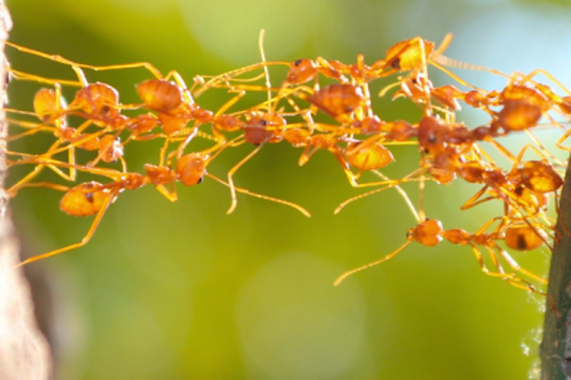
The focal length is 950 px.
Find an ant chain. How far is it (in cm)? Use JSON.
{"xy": [308, 130], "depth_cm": 5.8}
